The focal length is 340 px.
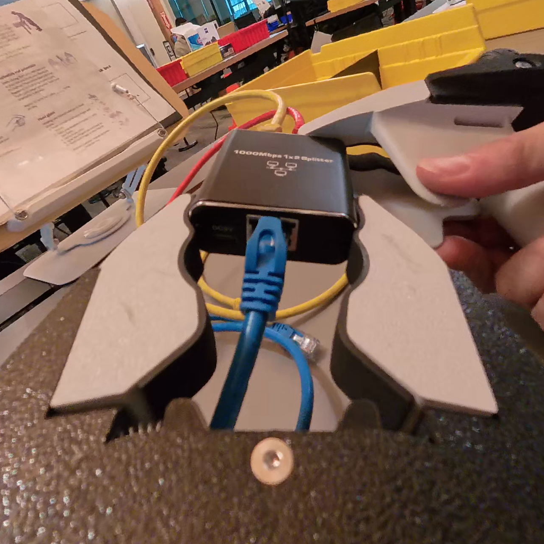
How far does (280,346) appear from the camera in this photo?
0.237 metres

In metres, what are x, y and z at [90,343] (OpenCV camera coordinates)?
(-0.037, 0.014, 0.073)

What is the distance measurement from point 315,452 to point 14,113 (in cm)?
48.1

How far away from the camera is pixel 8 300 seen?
46.6cm

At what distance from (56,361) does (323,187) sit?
88 millimetres

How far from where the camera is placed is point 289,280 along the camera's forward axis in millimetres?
283

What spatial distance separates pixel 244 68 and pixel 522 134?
2.292 metres

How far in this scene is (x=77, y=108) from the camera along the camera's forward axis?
0.402m

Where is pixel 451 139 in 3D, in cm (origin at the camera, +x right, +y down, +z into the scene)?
(7.1, -5.3, 12.9)

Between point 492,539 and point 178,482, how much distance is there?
0.132 feet

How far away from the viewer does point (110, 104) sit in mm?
422

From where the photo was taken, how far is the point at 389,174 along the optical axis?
163 millimetres

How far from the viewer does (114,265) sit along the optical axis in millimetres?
91

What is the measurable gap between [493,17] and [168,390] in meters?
0.791

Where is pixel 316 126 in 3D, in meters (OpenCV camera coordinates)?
(0.019, -0.063, 0.140)

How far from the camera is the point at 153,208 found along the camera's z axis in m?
0.520

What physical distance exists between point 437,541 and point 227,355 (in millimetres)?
210

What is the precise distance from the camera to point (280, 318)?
0.249 metres
